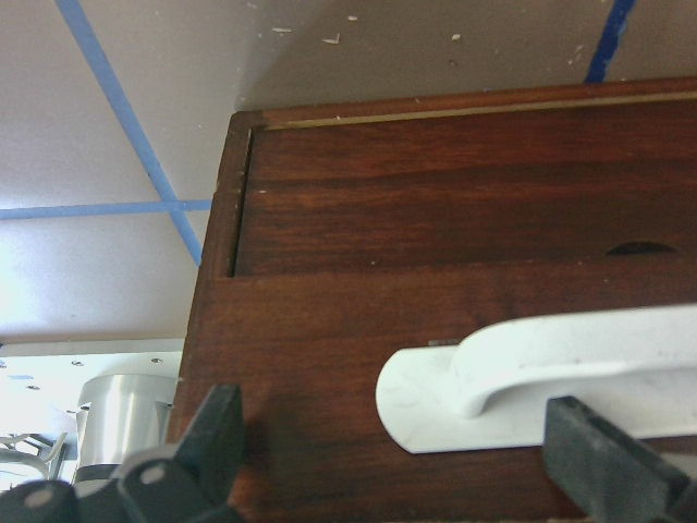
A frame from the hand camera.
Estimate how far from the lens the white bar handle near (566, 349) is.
roughly 0.125 m
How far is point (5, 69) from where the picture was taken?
roughly 0.242 m
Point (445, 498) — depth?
roughly 0.137 m
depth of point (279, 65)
roughly 0.243 m
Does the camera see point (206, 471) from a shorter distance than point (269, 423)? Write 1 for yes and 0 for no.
1
